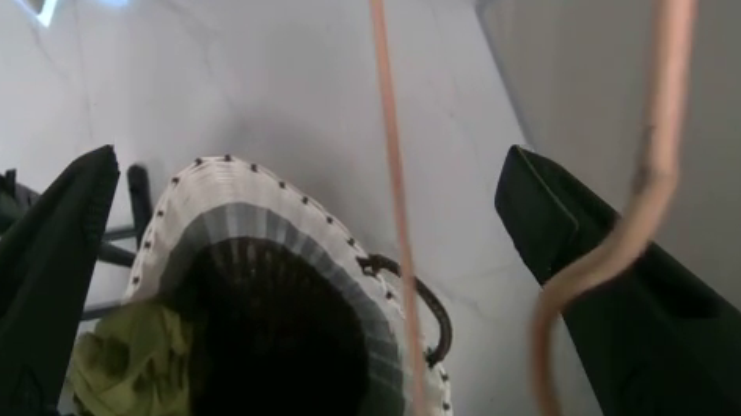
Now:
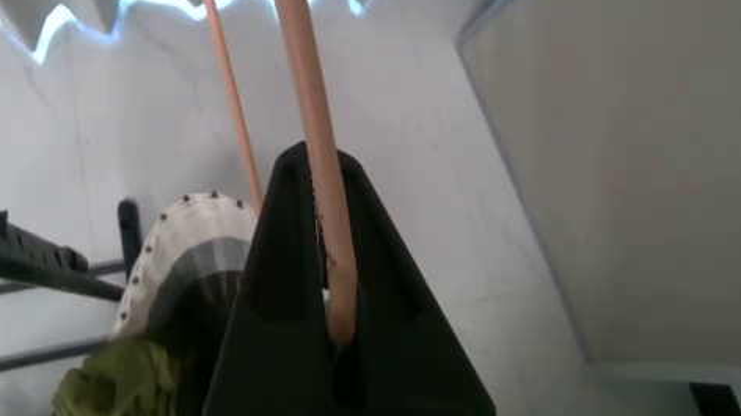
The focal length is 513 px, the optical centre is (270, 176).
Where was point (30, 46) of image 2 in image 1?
[36, 7]
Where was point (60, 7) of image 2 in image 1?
out of view
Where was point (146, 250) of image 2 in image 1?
[158, 214]
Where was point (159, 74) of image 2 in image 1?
[168, 37]
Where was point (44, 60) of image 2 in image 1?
[51, 22]
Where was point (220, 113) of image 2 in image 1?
[231, 78]
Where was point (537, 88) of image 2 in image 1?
[560, 53]
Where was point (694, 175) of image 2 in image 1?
[725, 143]
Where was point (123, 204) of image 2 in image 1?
[132, 169]
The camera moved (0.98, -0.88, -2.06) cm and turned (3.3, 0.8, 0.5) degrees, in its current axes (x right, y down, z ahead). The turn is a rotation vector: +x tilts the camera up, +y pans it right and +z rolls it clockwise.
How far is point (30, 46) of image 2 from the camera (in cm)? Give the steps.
In image 1: (36, 7)
Lens distortion: small
Corrected for the turn = (36, 7) rotated by (-3.3, -0.8, -0.5) degrees = (30, 40)
Parallax in y = 40 - 46 = -6 px, too small to triangulate
Depth by eye ≈ 112.8 cm
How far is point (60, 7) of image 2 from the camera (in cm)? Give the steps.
In image 1: out of view, so can't triangulate
Depth by eye ≈ 112.5 cm
